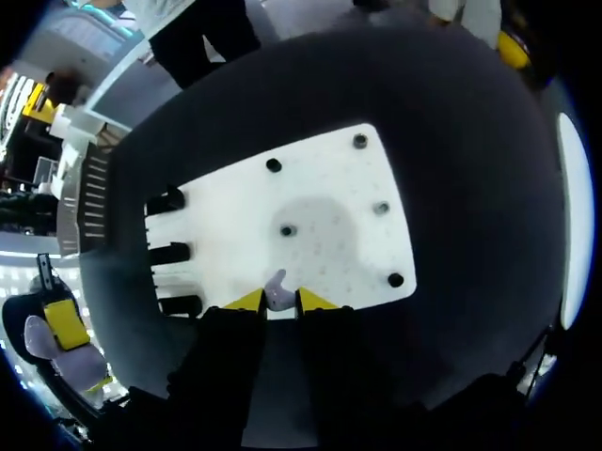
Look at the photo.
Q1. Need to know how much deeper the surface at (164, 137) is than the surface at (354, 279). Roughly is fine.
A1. 9 centimeters.

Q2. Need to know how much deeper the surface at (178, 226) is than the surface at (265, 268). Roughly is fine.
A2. 3 centimeters.

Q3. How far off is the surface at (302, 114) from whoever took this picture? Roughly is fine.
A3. 18 centimeters.

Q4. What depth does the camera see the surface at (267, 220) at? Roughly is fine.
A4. 18 centimeters.

